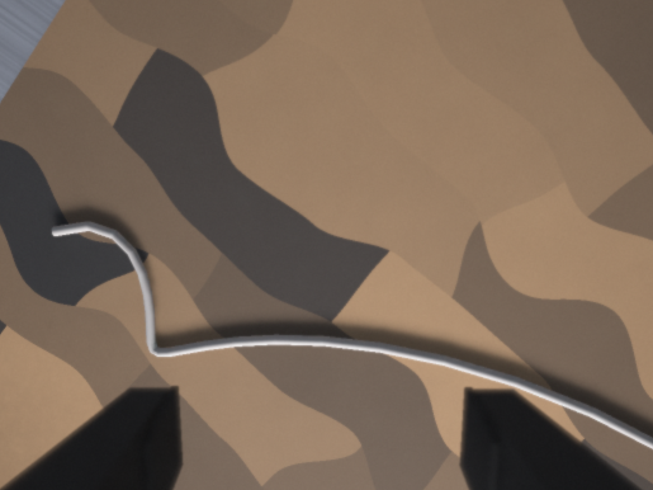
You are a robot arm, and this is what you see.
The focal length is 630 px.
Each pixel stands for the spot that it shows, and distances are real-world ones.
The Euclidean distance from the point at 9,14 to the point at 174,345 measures 12.6 cm.
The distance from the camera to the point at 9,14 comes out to 21.0 cm.
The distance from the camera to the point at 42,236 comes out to 22.8 cm.
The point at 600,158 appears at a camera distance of 19.5 cm.
